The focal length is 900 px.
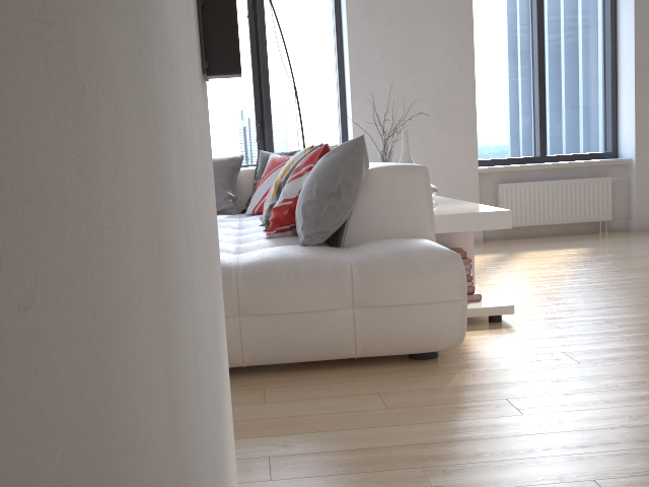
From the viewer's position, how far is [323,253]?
3340mm

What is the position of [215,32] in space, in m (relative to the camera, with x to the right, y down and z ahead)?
(-0.16, -0.31, 1.33)

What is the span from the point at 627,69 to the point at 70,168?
25.4 ft

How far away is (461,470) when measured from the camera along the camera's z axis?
7.18 ft

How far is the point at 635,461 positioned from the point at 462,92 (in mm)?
5330

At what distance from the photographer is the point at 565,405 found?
268 centimetres

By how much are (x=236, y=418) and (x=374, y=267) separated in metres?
0.81

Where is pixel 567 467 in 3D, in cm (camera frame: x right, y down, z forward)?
(59, 54, 217)

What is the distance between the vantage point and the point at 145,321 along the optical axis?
0.43m

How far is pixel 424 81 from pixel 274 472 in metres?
5.34

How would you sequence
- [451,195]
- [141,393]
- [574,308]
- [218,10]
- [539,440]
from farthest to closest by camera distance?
[451,195] → [574,308] → [539,440] → [218,10] → [141,393]

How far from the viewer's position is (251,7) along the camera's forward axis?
742 cm

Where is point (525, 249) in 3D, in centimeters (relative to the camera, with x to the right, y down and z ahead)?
(150, 4, 671)

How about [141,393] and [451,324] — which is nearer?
[141,393]

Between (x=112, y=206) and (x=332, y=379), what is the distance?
9.33ft

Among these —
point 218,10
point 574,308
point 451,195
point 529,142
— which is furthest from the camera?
point 529,142

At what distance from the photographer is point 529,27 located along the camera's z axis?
7682mm

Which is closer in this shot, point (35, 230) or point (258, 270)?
point (35, 230)

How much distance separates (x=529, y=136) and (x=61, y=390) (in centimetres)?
780

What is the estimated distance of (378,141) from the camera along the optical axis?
7.20 metres

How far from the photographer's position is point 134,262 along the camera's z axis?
1.34ft

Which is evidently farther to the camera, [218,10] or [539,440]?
[539,440]

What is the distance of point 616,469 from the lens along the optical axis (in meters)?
2.14
